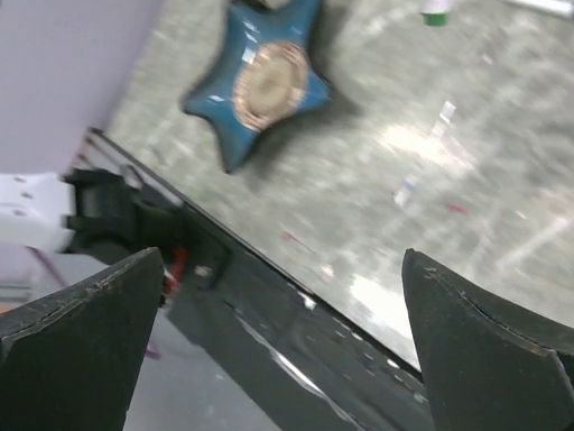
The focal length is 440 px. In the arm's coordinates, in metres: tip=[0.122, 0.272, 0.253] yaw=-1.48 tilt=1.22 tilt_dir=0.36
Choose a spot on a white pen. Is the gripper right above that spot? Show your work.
White pen: at (564, 8)
Going straight down, the gripper lands at: (478, 297)
Error right in the image ~ 0.088 m
Error up in the image ~ 0.219 m
Image right, in the arm's axes = (cos(yaw), sin(yaw)) = (cos(-1.48), sin(-1.48)) = (0.091, -0.996)
Image up, in the arm's axes = (-sin(yaw), cos(yaw)) = (0.996, 0.091)
Move = error right * image right + error up * image up = 0.088 * (0.091, -0.996) + 0.219 * (0.996, 0.091) = (0.226, -0.068) m
Target = tip + move = (0.122, 0.272) + (0.226, -0.068) = (0.348, 0.204) m
Length of the move = sqrt(0.226**2 + (-0.068)**2) = 0.236 m
Lined up (within 0.02 m)? 0.236 >= 0.02, so no
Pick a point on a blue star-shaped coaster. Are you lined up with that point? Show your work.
Blue star-shaped coaster: at (262, 81)
Going straight down, the gripper lands at: (478, 297)
Error right in the image ~ -0.209 m
Error up in the image ~ 0.252 m
Image right, in the arm's axes = (cos(yaw), sin(yaw)) = (cos(-1.48), sin(-1.48)) = (0.091, -0.996)
Image up, in the arm's axes = (-sin(yaw), cos(yaw)) = (0.996, 0.091)
Move = error right * image right + error up * image up = -0.209 * (0.091, -0.996) + 0.252 * (0.996, 0.091) = (0.232, 0.231) m
Target = tip + move = (0.122, 0.272) + (0.232, 0.231) = (0.354, 0.503) m
Length of the move = sqrt(0.232**2 + 0.231**2) = 0.327 m
Lined up (within 0.02 m)? 0.327 >= 0.02, so no
